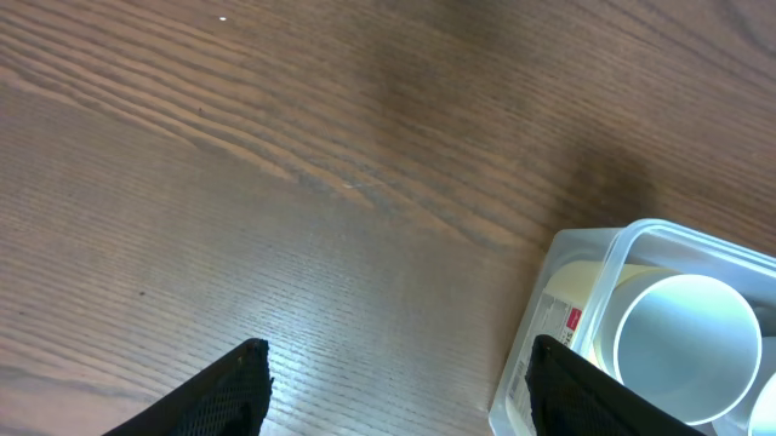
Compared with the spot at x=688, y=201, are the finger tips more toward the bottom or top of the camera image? The finger tips are nearer the bottom of the camera image than the spot at x=688, y=201.
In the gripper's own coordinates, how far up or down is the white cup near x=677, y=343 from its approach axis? In the gripper's own frame, the vertical correction needed to align with the white cup near x=677, y=343 is 9.8 centimeters down.
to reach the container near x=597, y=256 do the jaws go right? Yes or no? Yes.
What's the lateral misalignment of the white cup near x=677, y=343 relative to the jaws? I need to move sideways to line up with the white cup near x=677, y=343, and the move is 17.2 centimeters to the right.
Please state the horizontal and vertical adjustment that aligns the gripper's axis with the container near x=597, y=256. To center the container near x=597, y=256 on the tool axis, the gripper moves 11.9 centimeters to the right and 4.6 centimeters down.
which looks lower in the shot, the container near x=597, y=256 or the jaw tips The jaw tips are lower in the shot.
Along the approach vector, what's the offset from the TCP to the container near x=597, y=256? In the gripper's forward direction, the gap from the tips to the container near x=597, y=256 measures 12.2 centimeters.
